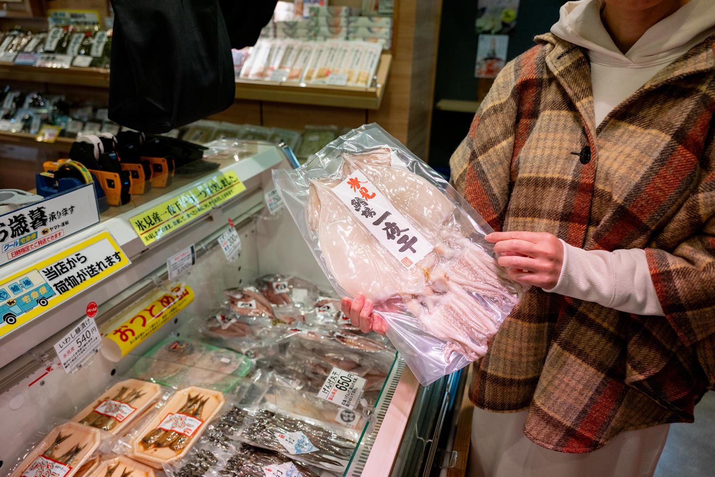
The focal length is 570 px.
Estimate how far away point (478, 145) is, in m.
0.91
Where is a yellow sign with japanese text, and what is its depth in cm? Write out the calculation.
Location: (185, 206)
Edge pixels: (136, 232), (239, 179)
Span in pixels = √((239 - 136)² + (232 - 179)²) = 116 px
Actual span ≈ 21.8 cm
Depth = focal length · actual span / span in pixels = 570 · 21.8 / 116 = 107.1 cm
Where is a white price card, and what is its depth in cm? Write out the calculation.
Location: (78, 344)
Edge pixels: (62, 367), (95, 322)
Span in pixels = √((95 - 62)² + (367 - 322)²) = 56 px
Actual span ≈ 8.4 cm
Depth = focal length · actual span / span in pixels = 570 · 8.4 / 56 = 85.5 cm
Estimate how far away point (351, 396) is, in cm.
97.5
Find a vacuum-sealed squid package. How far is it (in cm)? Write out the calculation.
Location: (402, 248)
Edge pixels: (320, 152), (485, 351)
Span in pixels = √((485 - 320)² + (351 - 152)²) = 259 px
Actual span ≈ 38.6 cm
Depth = focal length · actual span / span in pixels = 570 · 38.6 / 259 = 84.9 cm
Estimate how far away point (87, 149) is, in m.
0.95
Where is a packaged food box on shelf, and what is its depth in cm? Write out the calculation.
Location: (371, 21)
Edge pixels: (348, 21), (392, 22)
Span in pixels = √((392 - 348)² + (22 - 21)²) = 44 px
Actual span ≈ 15.7 cm
Depth = focal length · actual span / span in pixels = 570 · 15.7 / 44 = 203.4 cm
